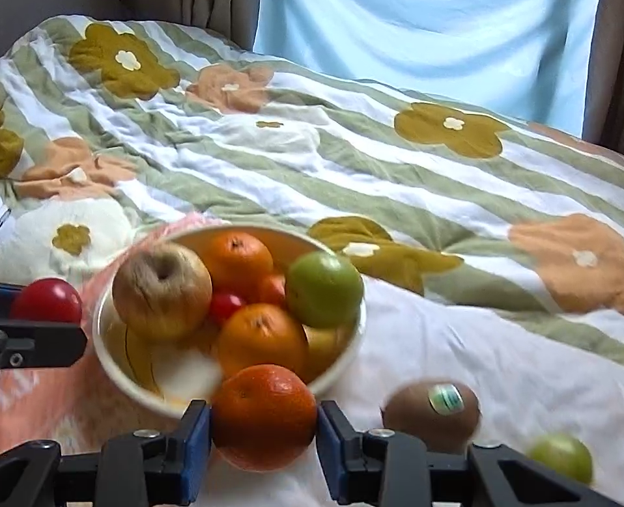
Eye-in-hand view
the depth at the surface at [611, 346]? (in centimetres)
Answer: 62.4
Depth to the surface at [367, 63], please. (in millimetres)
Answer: 1538
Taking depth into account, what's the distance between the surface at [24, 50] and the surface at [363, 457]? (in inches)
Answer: 51.5
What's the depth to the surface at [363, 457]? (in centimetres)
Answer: 9.9
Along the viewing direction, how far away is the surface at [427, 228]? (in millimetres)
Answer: 814
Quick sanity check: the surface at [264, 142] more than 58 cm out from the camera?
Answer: yes
